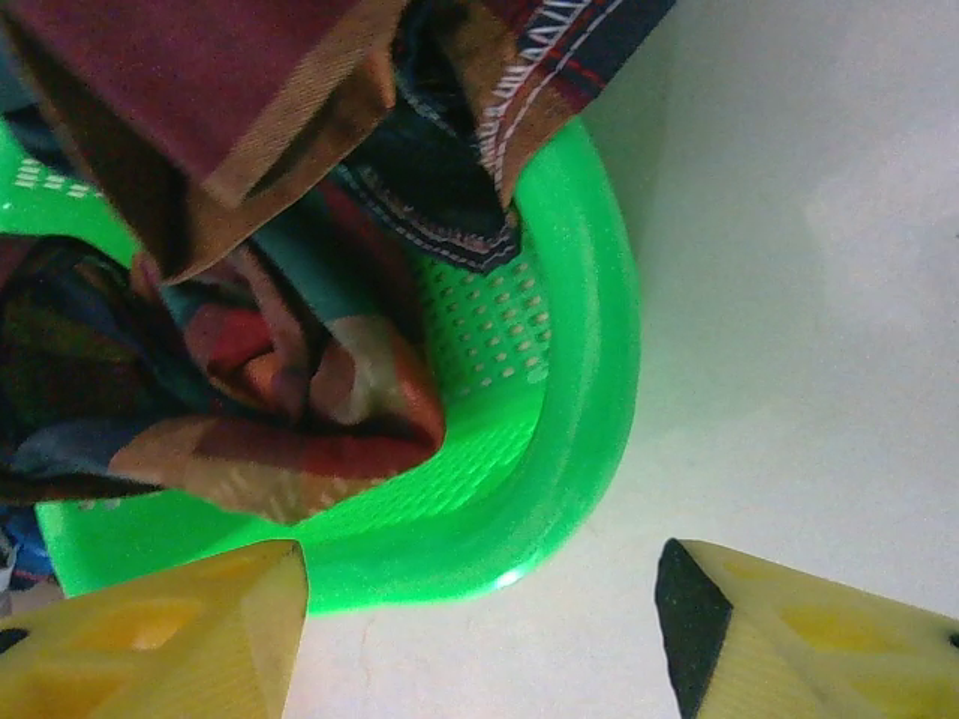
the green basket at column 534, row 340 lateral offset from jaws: right 1.9 cm
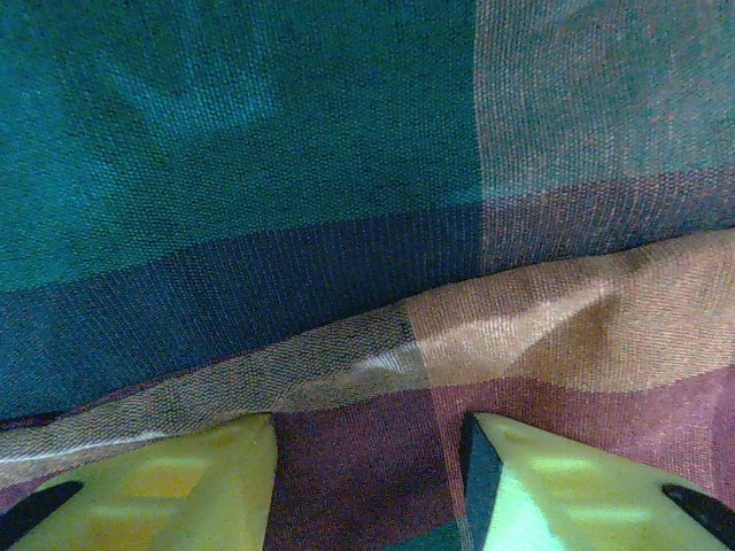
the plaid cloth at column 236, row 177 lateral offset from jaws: left 2.0 cm
